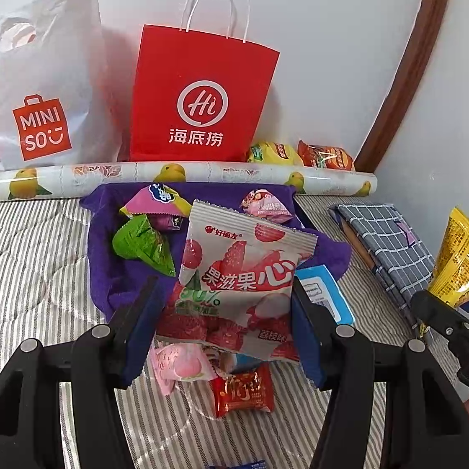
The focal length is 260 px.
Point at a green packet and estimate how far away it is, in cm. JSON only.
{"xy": [134, 241], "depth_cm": 28.9}
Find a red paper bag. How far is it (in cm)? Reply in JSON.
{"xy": [202, 86], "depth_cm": 36.8}
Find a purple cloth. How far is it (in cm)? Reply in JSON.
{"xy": [116, 279], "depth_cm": 25.7}
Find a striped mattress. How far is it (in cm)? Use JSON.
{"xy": [20, 279], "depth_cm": 24.8}
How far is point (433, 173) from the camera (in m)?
0.523
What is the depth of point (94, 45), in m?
0.276
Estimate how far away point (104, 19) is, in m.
0.316
